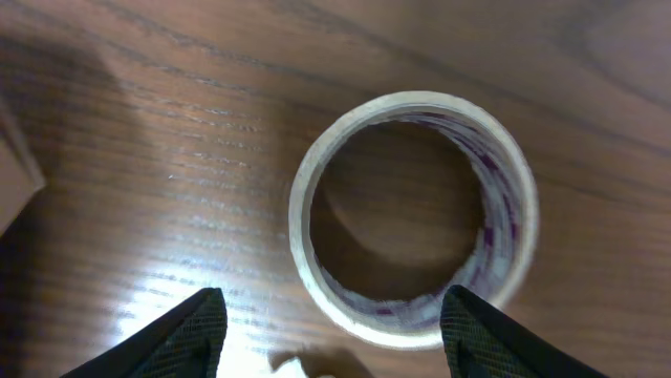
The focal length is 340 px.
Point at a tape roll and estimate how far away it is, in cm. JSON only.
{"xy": [394, 324], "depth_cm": 12.7}
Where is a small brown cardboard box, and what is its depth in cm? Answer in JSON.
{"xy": [22, 182], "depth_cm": 12.2}
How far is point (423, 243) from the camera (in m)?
0.146
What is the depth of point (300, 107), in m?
0.136
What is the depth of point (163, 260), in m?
0.132
